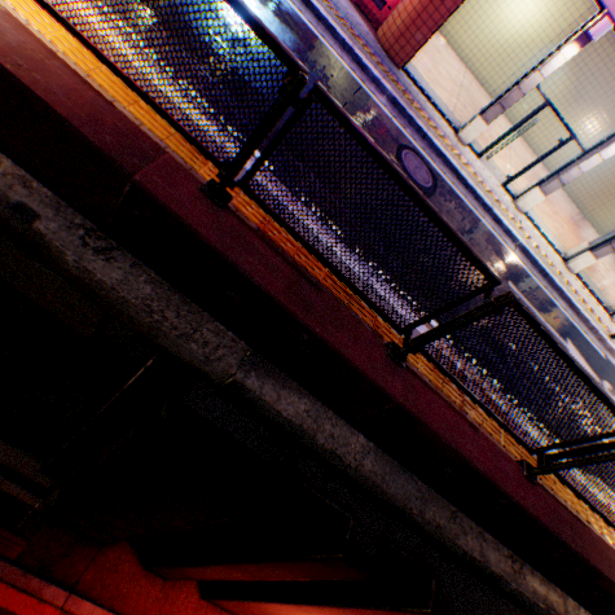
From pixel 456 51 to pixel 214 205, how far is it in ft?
58.2

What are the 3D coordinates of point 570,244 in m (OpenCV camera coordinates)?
(10.12, -2.45, 15.17)

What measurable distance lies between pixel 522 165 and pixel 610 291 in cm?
627

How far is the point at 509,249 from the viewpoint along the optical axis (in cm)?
1130

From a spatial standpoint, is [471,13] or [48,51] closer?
[48,51]

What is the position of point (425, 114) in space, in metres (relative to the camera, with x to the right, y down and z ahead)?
(3.26, -5.30, 11.12)

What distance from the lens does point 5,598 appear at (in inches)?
278

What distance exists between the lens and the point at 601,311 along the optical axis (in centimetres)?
1373

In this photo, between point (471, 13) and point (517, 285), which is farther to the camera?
point (471, 13)

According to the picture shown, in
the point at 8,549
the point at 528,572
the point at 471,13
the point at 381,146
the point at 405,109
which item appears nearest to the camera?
the point at 528,572

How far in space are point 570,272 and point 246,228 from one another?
44.1ft

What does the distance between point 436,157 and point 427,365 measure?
6.96m

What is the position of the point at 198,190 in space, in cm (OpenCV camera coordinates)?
(-90, -99, 357)

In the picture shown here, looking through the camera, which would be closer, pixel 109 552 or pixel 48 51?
pixel 48 51

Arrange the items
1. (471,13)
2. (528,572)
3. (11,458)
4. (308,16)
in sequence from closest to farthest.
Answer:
(528,572) → (11,458) → (308,16) → (471,13)

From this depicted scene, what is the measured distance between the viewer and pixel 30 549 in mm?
7489

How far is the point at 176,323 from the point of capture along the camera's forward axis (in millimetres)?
3791

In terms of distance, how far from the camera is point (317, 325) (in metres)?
3.71

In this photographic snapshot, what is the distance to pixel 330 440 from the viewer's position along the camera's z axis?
4220 millimetres

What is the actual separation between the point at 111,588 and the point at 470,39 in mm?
20708

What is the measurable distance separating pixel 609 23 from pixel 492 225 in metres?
5.03

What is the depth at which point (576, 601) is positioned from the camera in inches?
216

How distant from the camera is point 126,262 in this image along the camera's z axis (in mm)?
3762
